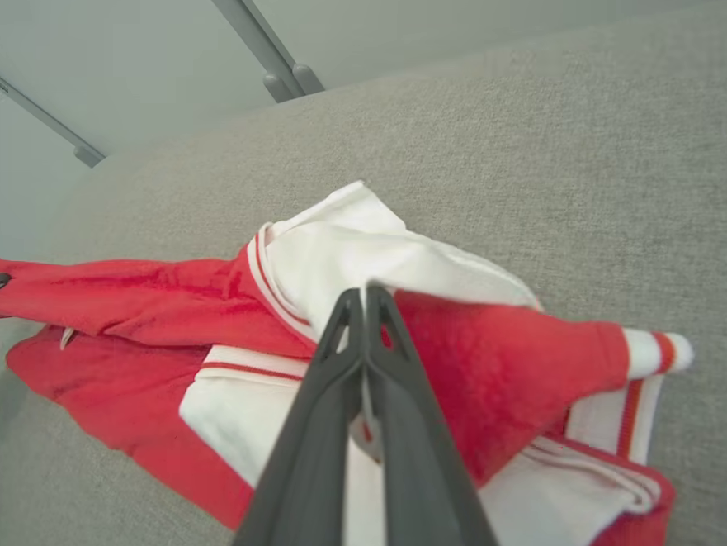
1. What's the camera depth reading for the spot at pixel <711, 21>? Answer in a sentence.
From where the picture was taken, the spot at pixel <711, 21> is about 18.2 centimeters away.
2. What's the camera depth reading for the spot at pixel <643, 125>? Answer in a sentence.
From where the picture was taken, the spot at pixel <643, 125> is about 17.0 centimeters away.
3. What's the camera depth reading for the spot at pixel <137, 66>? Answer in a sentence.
From where the picture was taken, the spot at pixel <137, 66> is about 80.7 centimeters away.
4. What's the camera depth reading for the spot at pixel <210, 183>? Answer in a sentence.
From where the picture was taken, the spot at pixel <210, 183> is about 32.8 centimeters away.
